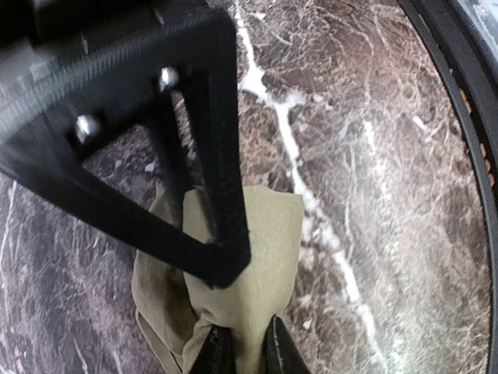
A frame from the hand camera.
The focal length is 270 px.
<question>Say how far the tool tip is from the cloth at (x=243, y=308). (Unit: metres)</question>
<answer>0.02 m</answer>
